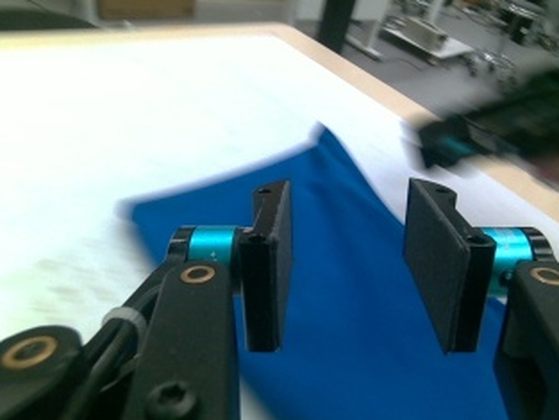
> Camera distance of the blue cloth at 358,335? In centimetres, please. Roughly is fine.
21 centimetres
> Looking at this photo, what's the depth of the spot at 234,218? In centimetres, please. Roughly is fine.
26 centimetres
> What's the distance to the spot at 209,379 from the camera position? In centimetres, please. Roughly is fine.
5 centimetres
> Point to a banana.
I don't see any banana in this image.
